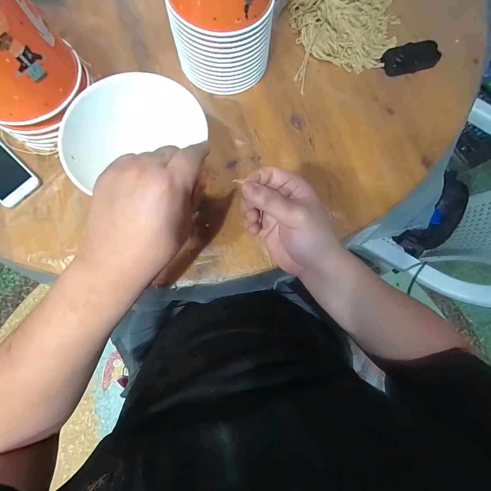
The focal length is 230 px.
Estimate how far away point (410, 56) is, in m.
0.426
